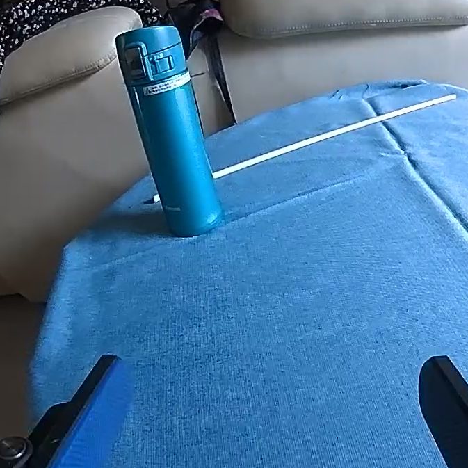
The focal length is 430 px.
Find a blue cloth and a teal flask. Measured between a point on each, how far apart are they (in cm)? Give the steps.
Blue cloth: pixel (412, 327), depth ≈ 31.9 cm
Teal flask: pixel (172, 132), depth ≈ 38.8 cm
Offset in the image plane ≈ 26.7 cm
Depth offset = 38.8 - 31.9 = 6.9 cm
Distance = √(offset in the image plane² + depth offset²) = √(26.7² + 6.9²) = 27.6 cm
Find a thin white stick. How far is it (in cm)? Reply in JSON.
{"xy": [335, 133], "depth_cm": 62.2}
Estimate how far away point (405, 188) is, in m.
0.479
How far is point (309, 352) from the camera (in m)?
0.315
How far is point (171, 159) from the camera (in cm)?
40.4
